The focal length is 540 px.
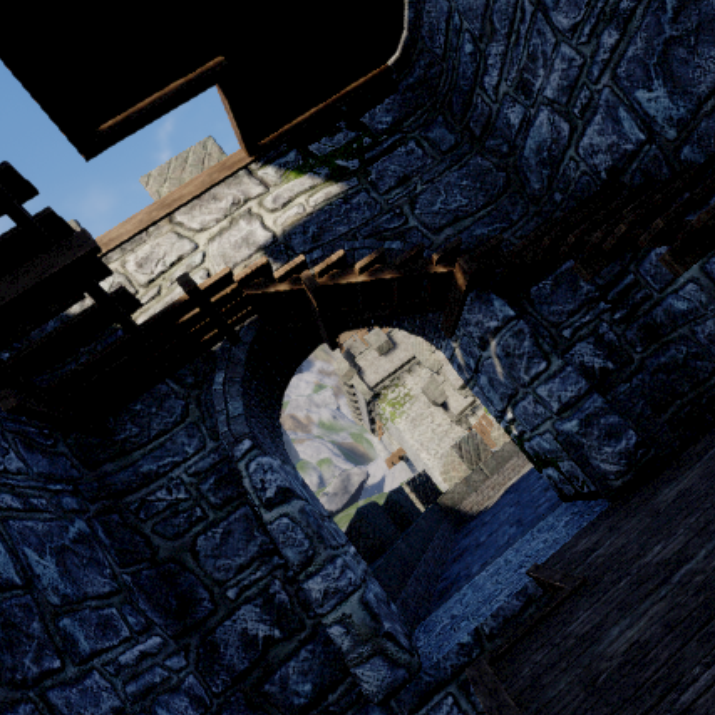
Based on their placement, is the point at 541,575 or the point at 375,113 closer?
the point at 541,575

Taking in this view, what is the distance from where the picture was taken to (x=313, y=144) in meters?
7.02

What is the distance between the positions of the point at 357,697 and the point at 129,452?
349cm

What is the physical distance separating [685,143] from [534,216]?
7.24 feet

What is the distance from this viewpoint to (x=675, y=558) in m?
3.27

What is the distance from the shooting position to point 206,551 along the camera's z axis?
563 centimetres

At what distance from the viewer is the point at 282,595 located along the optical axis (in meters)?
5.45

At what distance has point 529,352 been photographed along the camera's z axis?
19.0 ft

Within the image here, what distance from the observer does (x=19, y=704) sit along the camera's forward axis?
120 inches

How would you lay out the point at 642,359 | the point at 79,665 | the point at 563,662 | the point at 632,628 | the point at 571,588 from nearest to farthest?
the point at 632,628 < the point at 563,662 < the point at 79,665 < the point at 571,588 < the point at 642,359

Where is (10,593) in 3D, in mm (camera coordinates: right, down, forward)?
(-2257, 1565, 3648)

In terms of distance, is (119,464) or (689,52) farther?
(119,464)

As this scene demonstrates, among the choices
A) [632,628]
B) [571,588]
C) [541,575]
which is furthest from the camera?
[541,575]

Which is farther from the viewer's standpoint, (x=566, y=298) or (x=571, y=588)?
(x=566, y=298)

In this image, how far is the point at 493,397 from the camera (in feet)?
24.0

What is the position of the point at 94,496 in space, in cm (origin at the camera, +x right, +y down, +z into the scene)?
(-262, 142, 559)

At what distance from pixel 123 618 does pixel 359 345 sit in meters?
49.5

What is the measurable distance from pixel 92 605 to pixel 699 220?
5.26m

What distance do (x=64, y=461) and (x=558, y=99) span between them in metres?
6.09

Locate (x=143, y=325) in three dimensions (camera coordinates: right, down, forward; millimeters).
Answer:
(-1933, -271, 5175)

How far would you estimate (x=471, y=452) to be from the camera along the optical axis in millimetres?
17102

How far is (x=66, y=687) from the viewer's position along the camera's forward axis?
135 inches

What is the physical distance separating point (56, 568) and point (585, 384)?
518 cm
